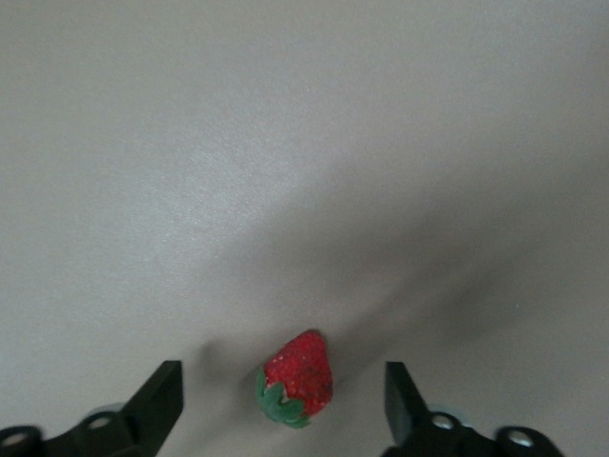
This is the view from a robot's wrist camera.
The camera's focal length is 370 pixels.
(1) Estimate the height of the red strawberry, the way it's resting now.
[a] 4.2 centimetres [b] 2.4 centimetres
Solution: [b] 2.4 centimetres
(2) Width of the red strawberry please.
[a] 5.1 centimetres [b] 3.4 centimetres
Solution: [b] 3.4 centimetres
